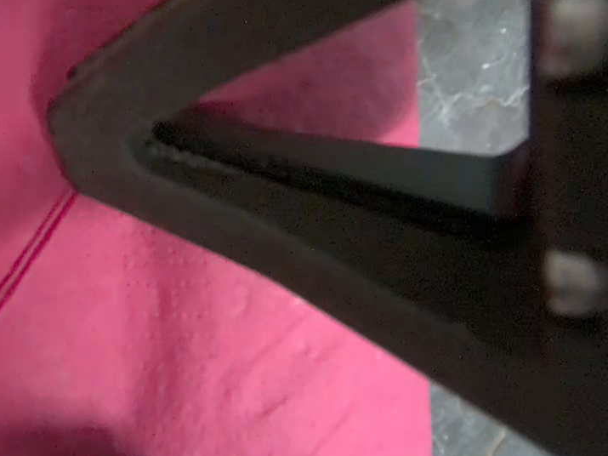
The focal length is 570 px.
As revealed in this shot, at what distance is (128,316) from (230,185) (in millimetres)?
30

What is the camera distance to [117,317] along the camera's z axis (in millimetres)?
90

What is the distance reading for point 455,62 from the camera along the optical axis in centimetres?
14.8

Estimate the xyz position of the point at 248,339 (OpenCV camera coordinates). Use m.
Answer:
(-0.010, 0.018, 0.104)

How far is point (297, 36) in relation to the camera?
5.6 centimetres

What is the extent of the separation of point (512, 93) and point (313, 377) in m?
0.09

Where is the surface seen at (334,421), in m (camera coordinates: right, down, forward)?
(0.004, 0.034, 0.121)

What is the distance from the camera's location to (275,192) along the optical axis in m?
0.08

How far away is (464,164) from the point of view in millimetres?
91

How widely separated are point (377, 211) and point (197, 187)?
0.02 meters

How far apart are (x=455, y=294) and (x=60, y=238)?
0.174 ft

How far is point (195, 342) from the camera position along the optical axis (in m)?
0.10

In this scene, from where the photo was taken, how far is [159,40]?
63 mm

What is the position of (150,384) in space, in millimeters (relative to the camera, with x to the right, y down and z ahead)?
(-25, 24, 95)

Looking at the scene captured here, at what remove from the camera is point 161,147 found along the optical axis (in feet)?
0.25

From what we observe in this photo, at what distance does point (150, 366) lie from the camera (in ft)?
0.31
